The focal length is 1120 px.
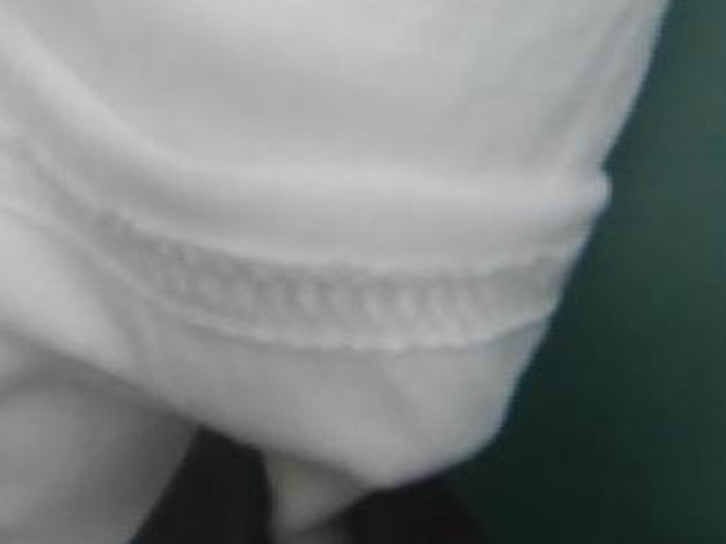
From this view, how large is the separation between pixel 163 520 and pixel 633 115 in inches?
2.76

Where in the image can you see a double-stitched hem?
(309, 298)

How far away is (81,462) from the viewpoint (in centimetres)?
10.7

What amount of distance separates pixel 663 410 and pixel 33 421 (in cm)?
6.7

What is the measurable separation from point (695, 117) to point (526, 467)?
4.3cm

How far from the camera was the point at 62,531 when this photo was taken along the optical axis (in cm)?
10.9

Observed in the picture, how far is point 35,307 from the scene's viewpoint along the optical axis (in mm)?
94

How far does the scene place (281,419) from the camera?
92 mm

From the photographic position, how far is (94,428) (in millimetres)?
106

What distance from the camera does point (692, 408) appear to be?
0.127 m

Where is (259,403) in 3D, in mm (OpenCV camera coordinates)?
(-8, 11, 92)

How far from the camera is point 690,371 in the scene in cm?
12.7

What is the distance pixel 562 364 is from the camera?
0.426ft

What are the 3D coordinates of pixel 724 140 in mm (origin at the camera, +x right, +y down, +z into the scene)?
(40, -15, 127)
